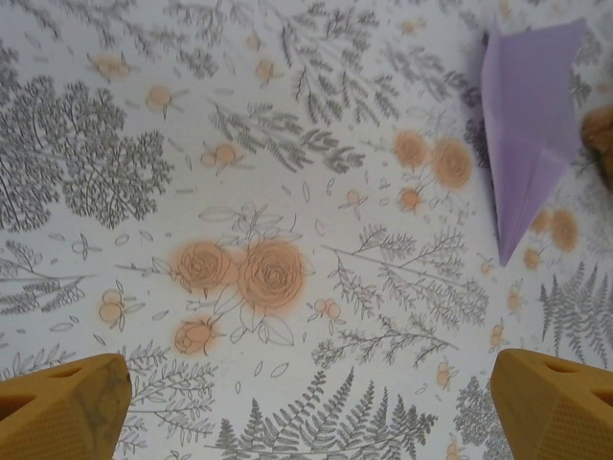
The gap from the gripper tips to the layered lilac paper located at (529,110) is around 13.3 inches.
